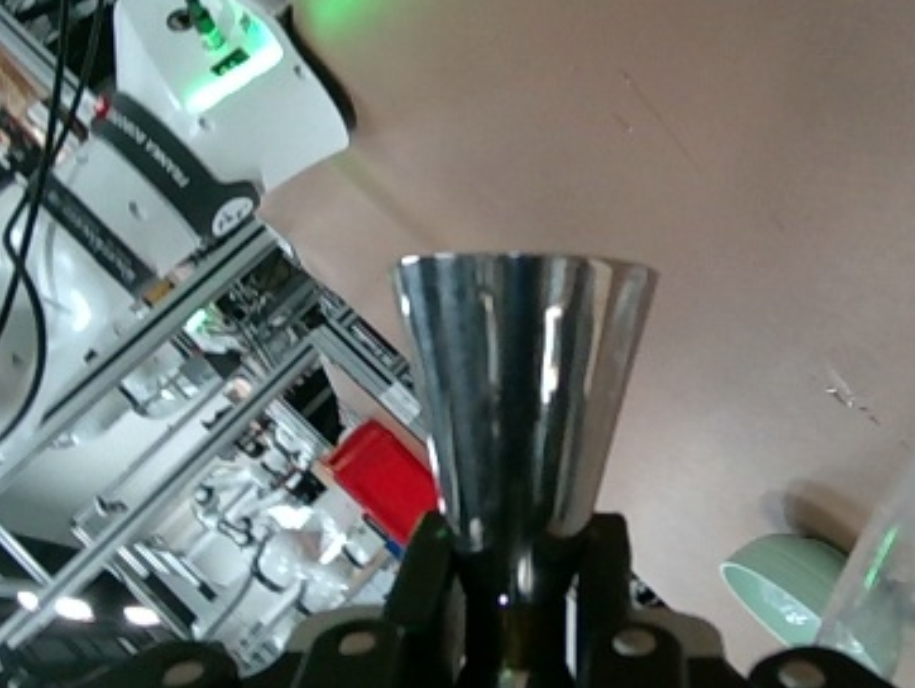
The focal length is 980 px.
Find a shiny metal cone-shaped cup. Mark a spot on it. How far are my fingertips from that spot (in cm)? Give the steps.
Where the fingertips would meet: at (520, 609), depth ≈ 16.4 cm
Shiny metal cone-shaped cup: at (527, 340), depth ≈ 14.1 cm
Ahead = object depth - fingertip depth = 14.1 - 16.4 = -2.3 cm
Right of the fingertips ≈ 0.2 cm
Down from the fingertips ≈ -4.8 cm
Total distance = sqrt(ahead^2 + right^2 + down^2) = sqrt((-2.3)^2 + 0.2^2 + (-4.8)^2) = 5.3 cm
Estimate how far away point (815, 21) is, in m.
0.34
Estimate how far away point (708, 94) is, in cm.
41.1
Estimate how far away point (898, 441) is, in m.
0.52
